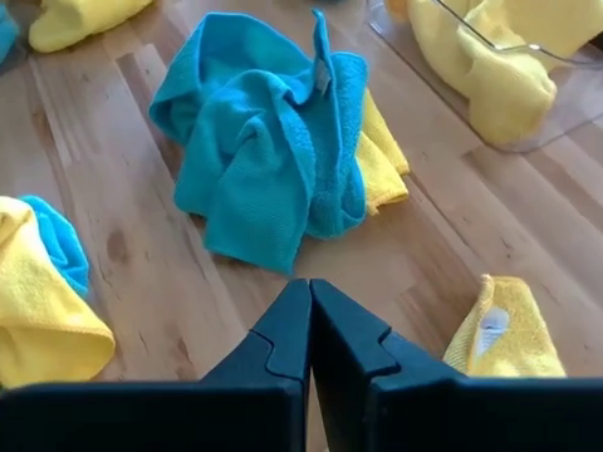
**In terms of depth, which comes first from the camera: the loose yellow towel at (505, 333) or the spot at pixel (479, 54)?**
the loose yellow towel at (505, 333)

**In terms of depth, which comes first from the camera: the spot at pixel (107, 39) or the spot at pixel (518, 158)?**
the spot at pixel (518, 158)

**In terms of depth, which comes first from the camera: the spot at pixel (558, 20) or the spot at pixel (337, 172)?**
the spot at pixel (337, 172)

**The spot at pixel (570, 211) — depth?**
about 0.326 metres

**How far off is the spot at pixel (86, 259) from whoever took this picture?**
about 0.320 metres

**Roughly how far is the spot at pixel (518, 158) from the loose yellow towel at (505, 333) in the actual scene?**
about 0.155 metres

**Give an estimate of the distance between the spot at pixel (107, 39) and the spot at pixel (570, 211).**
about 0.488 metres

